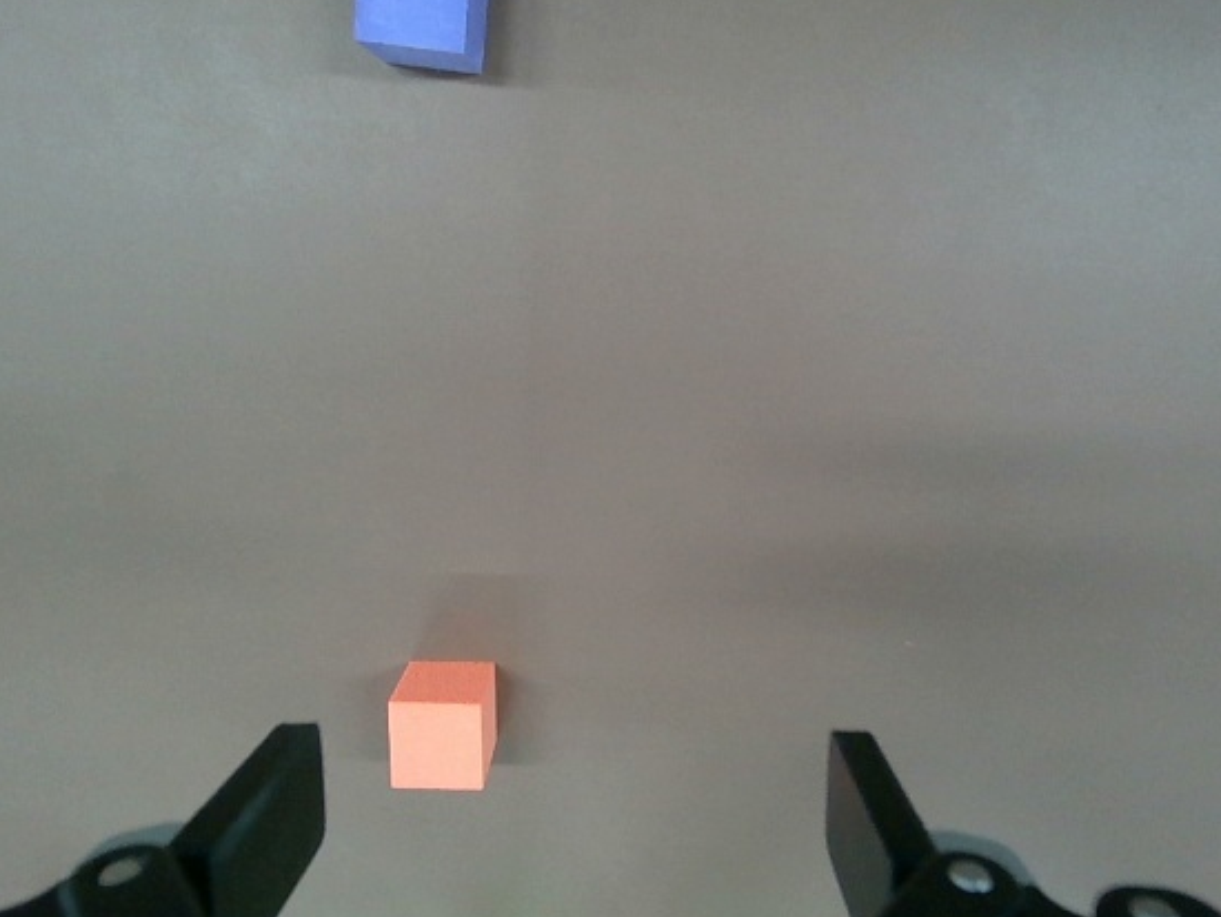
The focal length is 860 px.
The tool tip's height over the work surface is 16.2 inches.
